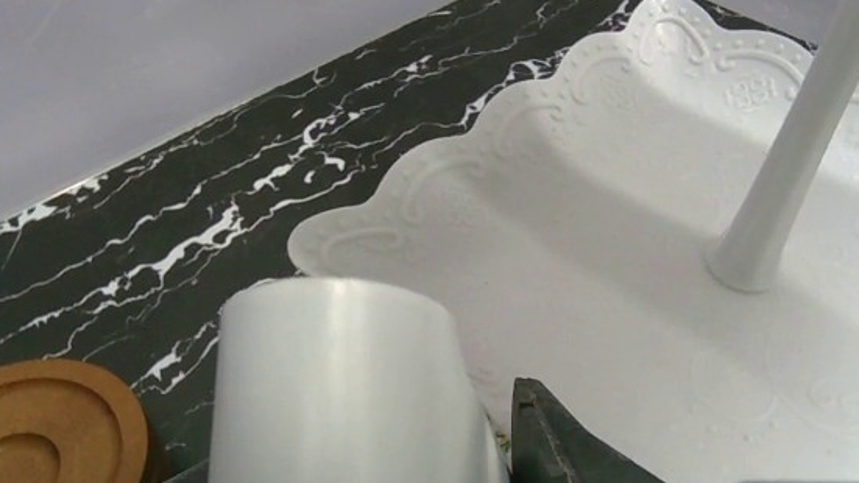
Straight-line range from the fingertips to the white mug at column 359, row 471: 3 inches.
